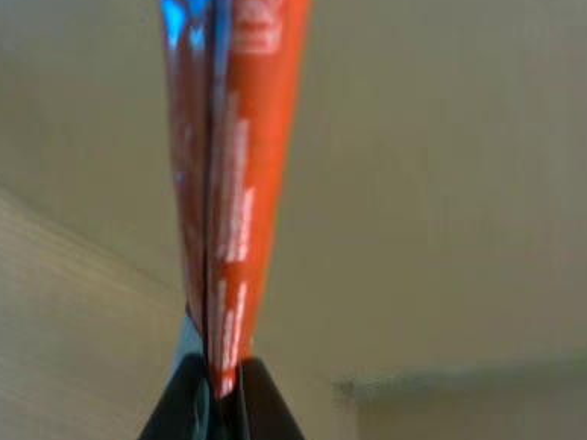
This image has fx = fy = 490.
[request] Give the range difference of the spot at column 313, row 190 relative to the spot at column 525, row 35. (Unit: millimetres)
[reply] 107 mm
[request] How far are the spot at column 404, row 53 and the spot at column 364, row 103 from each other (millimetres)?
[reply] 41 mm
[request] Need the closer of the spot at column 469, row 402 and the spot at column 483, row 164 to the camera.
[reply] the spot at column 483, row 164
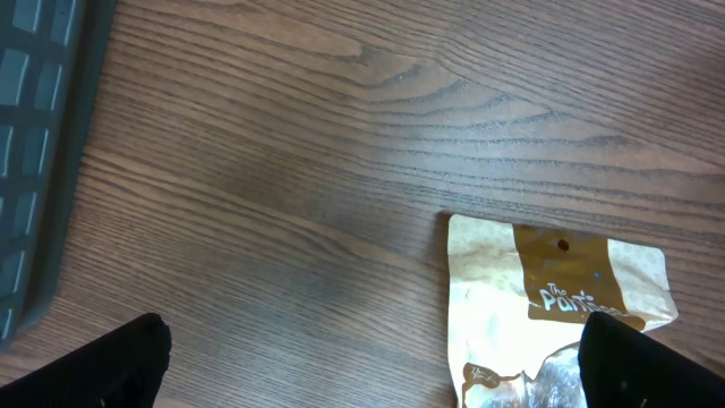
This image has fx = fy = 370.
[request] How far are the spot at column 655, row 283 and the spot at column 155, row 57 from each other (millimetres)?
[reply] 366 mm
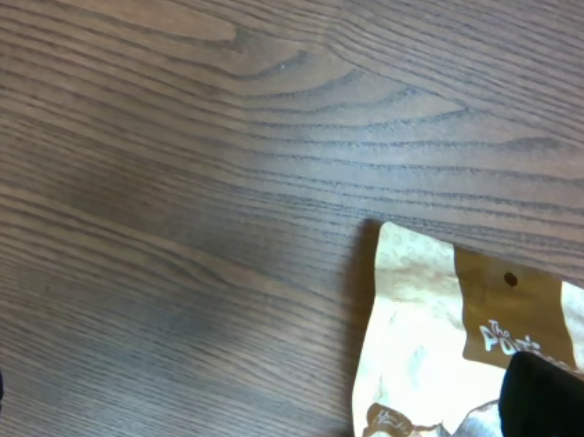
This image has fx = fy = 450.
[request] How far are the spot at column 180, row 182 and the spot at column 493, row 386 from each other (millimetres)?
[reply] 192 mm
